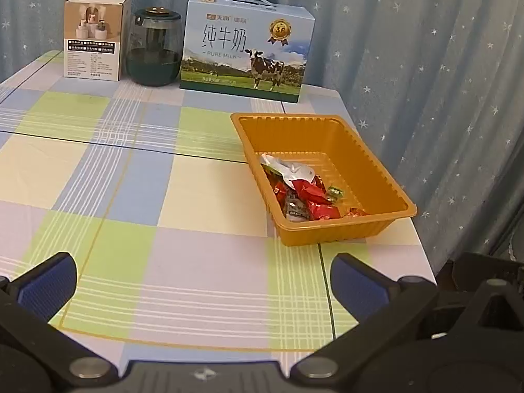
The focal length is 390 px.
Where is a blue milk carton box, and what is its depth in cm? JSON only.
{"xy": [244, 44], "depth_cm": 82.0}
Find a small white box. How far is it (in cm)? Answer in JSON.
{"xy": [97, 18], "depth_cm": 79.5}
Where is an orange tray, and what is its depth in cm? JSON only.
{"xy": [325, 143], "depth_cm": 69.9}
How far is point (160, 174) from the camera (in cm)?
60.4
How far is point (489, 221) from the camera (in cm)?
127.3
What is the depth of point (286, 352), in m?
0.370
